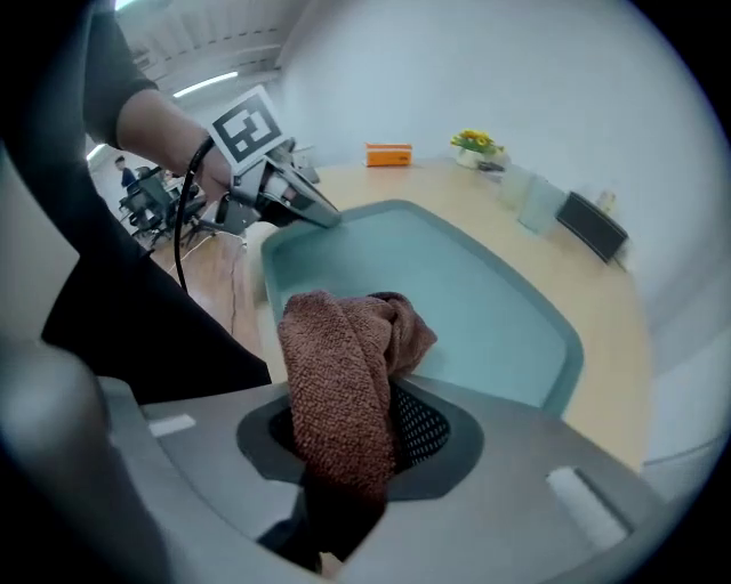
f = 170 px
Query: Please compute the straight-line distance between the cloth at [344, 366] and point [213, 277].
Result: 222.6 cm.
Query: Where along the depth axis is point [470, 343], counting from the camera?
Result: 12.8 cm.
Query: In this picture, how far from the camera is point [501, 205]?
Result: 32.2 cm.
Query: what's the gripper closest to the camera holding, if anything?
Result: a brown terry towel
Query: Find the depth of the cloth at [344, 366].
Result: 7.2 cm.
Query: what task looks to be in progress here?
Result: Someone seems to be using hand-held grippers to move or fold a brown towel at a tray.
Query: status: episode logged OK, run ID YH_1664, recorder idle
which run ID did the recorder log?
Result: The logged run ID is YH_1664.
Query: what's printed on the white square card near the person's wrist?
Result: black-and-white fiducial marker pattern
